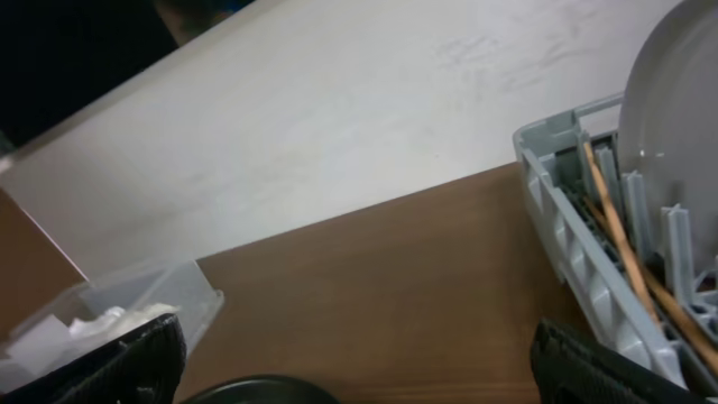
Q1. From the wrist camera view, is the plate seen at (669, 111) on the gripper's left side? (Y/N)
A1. N.

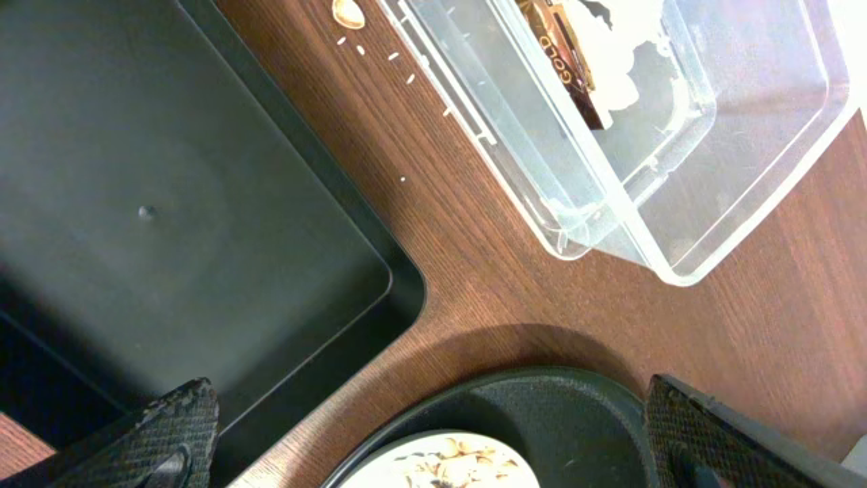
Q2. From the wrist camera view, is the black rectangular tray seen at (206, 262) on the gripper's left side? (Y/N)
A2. Y.

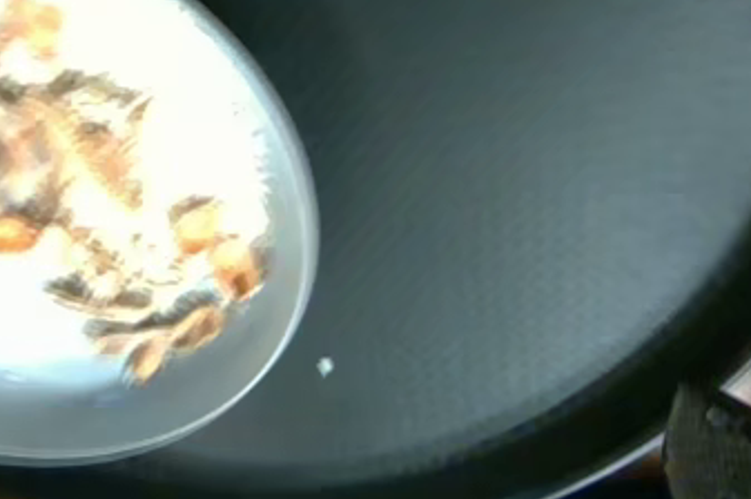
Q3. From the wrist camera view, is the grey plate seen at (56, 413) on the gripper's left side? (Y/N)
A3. Y.

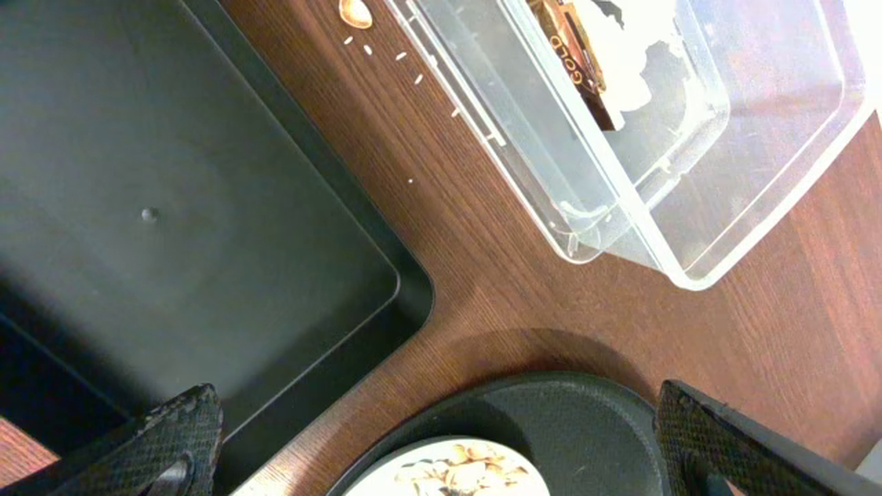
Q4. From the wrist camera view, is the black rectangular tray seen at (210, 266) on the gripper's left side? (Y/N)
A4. Y.

